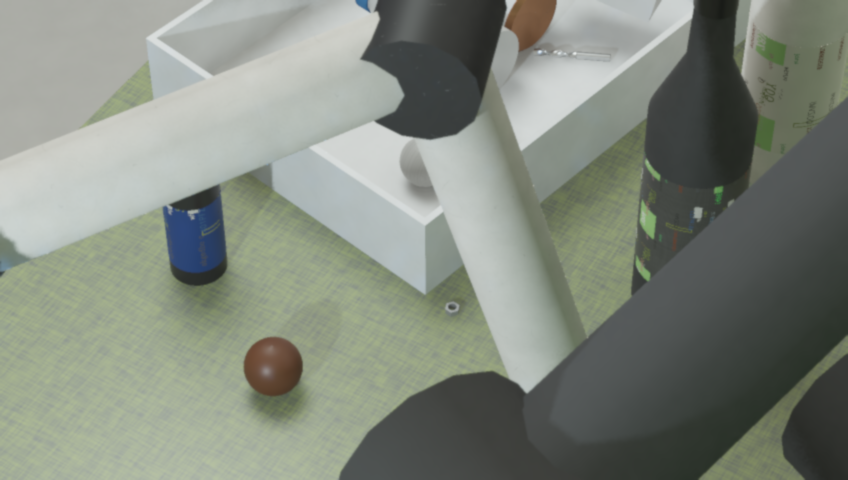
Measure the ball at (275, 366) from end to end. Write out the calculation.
Actual size ≈ 4.2 cm
Edges: (243, 366), (302, 366)
Apparent size = 302 - 243 = 59 px
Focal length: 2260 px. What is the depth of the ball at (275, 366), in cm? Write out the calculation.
Depth = focal length · actual size / apparent size = 2260 · 4.2 / 59 = 160.9 cm
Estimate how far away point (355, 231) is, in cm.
171.7
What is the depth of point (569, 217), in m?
1.749
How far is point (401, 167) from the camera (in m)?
1.754
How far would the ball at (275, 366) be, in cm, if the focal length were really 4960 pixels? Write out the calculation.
Depth = focal length · actual size / apparent size = 4960 · 4.2 / 59 = 353.1 cm
